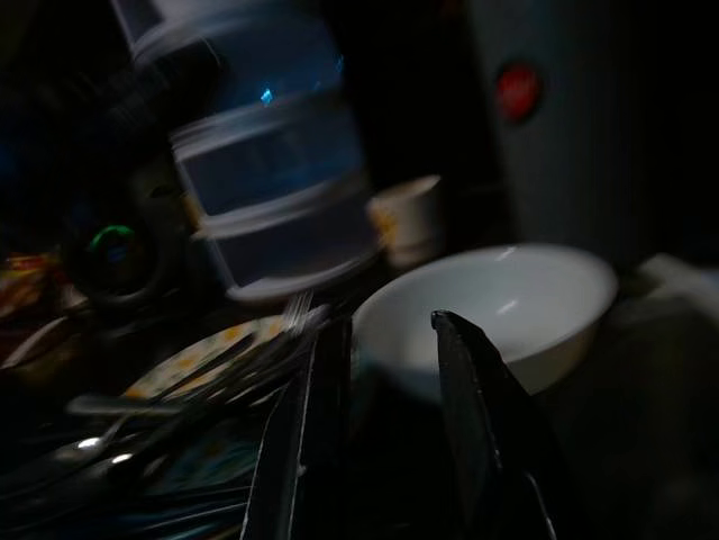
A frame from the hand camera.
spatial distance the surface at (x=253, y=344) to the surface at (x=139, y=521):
17 cm
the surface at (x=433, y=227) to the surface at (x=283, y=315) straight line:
20 cm
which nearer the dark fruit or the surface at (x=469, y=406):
no dark fruit in view
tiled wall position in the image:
can't see any tiled wall
